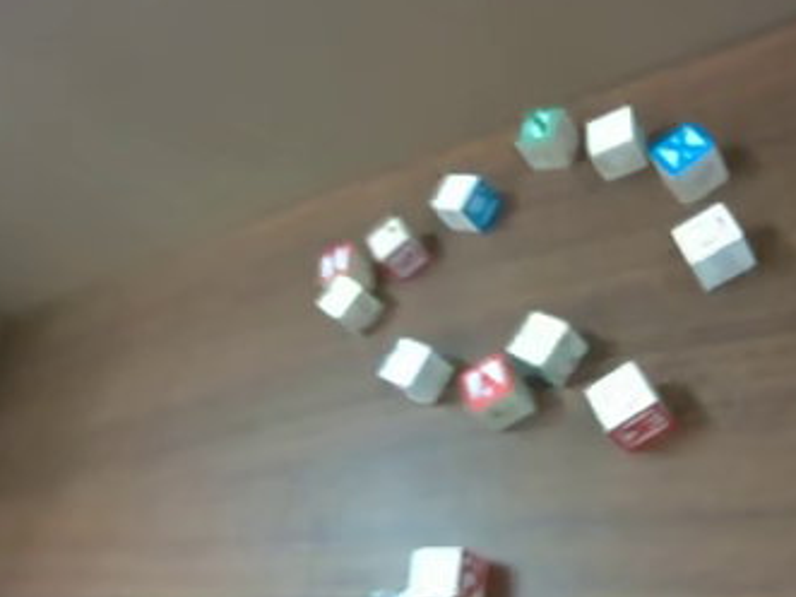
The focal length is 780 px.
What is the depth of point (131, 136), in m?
0.689
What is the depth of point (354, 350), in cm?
58.9
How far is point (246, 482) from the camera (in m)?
0.595
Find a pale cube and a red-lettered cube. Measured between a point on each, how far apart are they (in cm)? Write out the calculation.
Pale cube: pixel (713, 244), depth ~ 41.7 cm
Red-lettered cube: pixel (626, 405), depth ~ 40.1 cm
Offset in the image plane ~ 10.0 cm
Depth offset = 41.7 - 40.1 = 1.6 cm
Total distance = sqrt(offset in the image plane**2 + depth offset**2) = sqrt(10.0**2 + 1.6**2) = 10.1 cm
